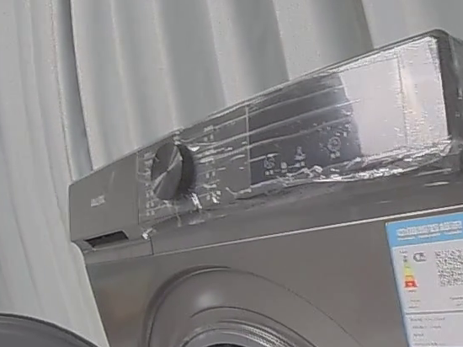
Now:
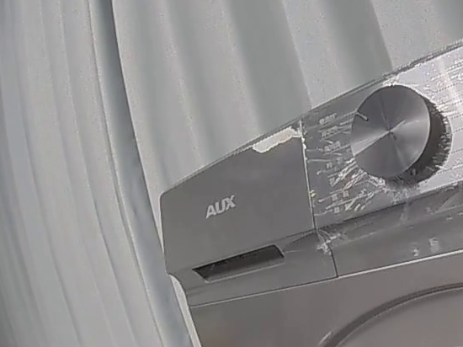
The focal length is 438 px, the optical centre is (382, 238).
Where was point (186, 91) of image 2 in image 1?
[123, 73]
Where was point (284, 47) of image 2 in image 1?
[204, 42]
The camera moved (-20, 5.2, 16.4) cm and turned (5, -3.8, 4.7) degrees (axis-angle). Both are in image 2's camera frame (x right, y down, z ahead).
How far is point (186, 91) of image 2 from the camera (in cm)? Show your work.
Match in image 1: (123, 73)
Lens distortion: too large to triangulate
Depth ≈ 96.7 cm
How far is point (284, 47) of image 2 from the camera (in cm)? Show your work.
Match in image 1: (204, 42)
Lens distortion: too large to triangulate
Depth ≈ 90.6 cm
